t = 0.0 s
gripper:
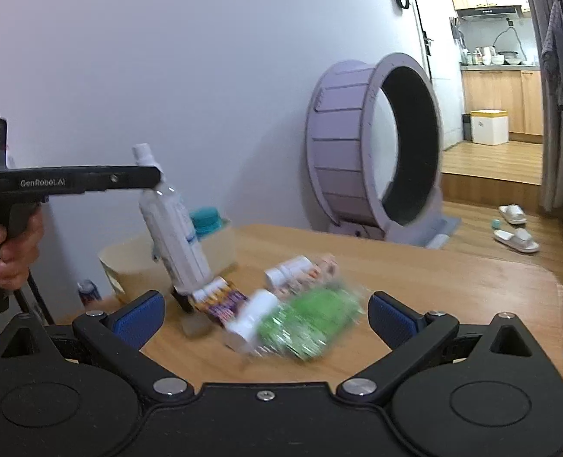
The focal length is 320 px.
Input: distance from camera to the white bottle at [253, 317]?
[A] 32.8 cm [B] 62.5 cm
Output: [A] 32.8 cm
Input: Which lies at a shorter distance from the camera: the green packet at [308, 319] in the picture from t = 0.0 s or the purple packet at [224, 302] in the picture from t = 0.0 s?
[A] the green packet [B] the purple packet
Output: [A] the green packet
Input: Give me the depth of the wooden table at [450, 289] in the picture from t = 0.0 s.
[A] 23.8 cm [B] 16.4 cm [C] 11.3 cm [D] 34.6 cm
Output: [D] 34.6 cm
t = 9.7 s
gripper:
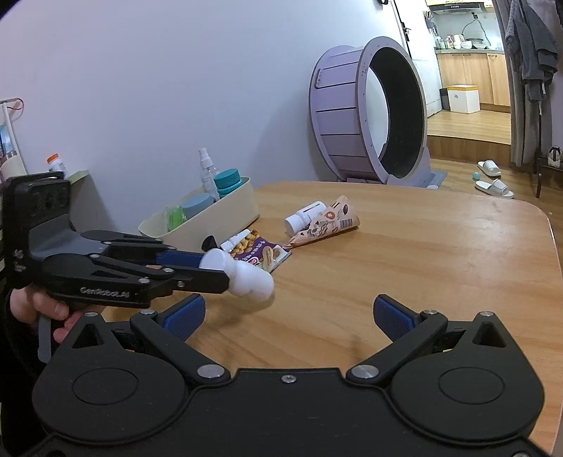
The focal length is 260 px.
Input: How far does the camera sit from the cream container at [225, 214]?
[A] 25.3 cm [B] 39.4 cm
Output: [B] 39.4 cm
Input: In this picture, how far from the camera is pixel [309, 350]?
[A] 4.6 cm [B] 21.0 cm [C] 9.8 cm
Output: [B] 21.0 cm
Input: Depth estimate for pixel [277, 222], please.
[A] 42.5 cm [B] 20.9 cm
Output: [A] 42.5 cm
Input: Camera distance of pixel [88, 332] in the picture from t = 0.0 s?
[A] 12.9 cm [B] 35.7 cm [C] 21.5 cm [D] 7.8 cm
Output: [D] 7.8 cm
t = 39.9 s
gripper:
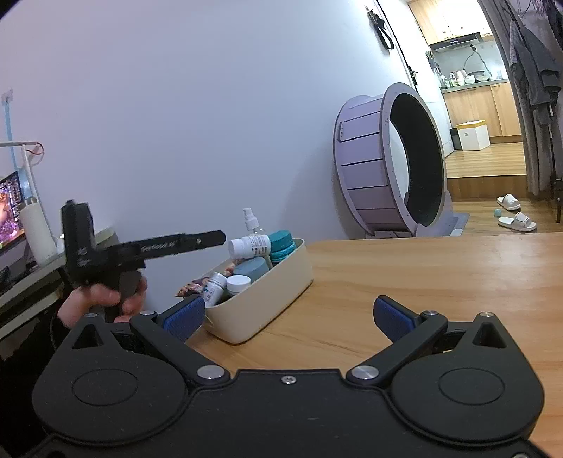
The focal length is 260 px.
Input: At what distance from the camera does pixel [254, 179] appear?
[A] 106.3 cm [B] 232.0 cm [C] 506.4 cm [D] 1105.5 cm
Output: [A] 106.3 cm
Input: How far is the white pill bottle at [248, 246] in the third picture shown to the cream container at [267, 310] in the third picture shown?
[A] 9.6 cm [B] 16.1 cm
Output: [A] 9.6 cm
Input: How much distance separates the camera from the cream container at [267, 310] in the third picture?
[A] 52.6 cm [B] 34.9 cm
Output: [B] 34.9 cm
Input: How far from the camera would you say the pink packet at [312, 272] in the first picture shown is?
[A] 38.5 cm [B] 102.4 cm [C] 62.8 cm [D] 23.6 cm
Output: [A] 38.5 cm
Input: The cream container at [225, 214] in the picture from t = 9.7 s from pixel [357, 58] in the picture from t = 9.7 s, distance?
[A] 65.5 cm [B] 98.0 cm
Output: [B] 98.0 cm
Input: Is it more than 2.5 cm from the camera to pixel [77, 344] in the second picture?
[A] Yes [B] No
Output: [A] Yes
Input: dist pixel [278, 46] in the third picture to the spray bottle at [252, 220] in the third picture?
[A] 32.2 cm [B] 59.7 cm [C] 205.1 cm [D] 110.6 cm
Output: [D] 110.6 cm
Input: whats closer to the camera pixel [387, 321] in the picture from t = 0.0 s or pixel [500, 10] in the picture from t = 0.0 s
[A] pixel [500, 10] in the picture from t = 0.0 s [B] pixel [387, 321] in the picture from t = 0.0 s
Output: [B] pixel [387, 321] in the picture from t = 0.0 s
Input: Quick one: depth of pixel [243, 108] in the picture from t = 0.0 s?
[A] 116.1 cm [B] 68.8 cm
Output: [A] 116.1 cm
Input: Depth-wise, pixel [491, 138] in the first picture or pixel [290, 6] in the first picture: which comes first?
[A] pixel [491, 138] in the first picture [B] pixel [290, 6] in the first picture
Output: [B] pixel [290, 6] in the first picture
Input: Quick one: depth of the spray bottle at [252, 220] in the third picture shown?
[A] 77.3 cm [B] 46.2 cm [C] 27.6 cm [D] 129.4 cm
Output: [B] 46.2 cm
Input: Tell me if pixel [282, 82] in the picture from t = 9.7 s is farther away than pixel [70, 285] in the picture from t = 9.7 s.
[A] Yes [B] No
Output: [A] Yes
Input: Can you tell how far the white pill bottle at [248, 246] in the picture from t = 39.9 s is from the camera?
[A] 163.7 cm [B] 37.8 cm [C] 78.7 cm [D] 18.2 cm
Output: [B] 37.8 cm
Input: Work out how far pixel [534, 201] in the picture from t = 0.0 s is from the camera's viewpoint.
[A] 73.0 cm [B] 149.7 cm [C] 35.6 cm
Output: [B] 149.7 cm
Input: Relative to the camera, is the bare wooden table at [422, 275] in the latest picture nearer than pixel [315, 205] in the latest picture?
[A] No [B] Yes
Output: [B] Yes
